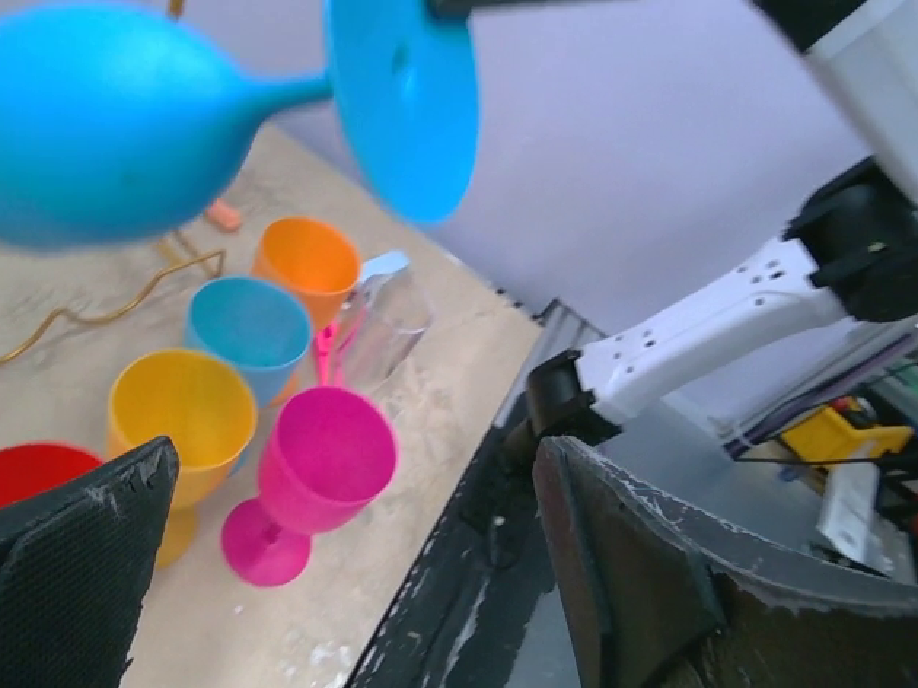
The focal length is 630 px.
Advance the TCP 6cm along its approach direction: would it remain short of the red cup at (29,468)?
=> yes
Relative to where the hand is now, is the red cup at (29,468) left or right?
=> left
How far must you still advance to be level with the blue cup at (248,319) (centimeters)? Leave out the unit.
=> 24.5
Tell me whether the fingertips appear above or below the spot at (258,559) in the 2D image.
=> above
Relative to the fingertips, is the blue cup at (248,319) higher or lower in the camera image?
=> higher
